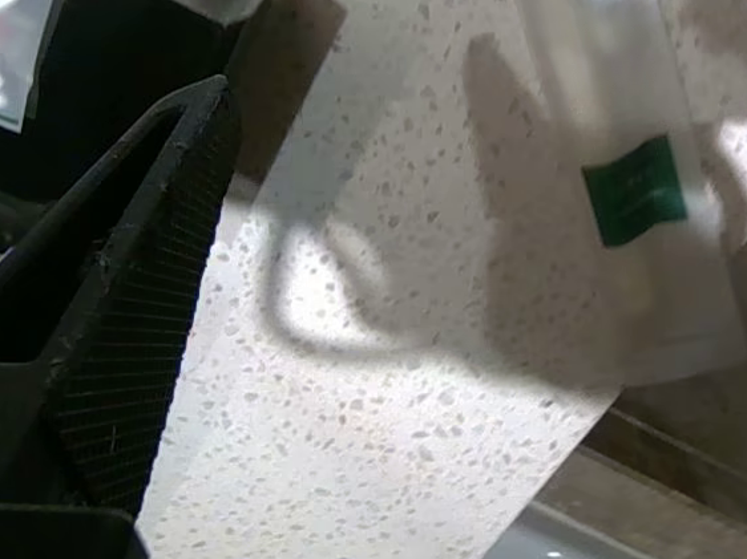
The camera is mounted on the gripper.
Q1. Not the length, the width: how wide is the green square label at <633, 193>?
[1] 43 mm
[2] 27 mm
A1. 2

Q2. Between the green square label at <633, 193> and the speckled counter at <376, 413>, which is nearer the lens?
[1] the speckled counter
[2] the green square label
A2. 2

